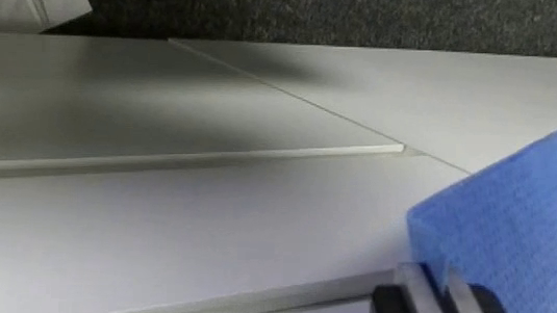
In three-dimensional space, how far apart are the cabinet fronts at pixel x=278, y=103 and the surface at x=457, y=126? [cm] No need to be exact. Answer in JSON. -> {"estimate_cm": 17}
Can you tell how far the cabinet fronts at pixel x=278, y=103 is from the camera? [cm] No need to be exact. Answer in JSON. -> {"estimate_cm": 66}
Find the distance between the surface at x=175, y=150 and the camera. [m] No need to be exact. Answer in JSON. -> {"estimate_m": 0.48}
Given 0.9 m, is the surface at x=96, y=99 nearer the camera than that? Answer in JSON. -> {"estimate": true}
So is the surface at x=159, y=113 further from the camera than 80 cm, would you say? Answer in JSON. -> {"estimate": false}
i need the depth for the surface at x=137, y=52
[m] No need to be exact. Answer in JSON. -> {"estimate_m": 0.85}
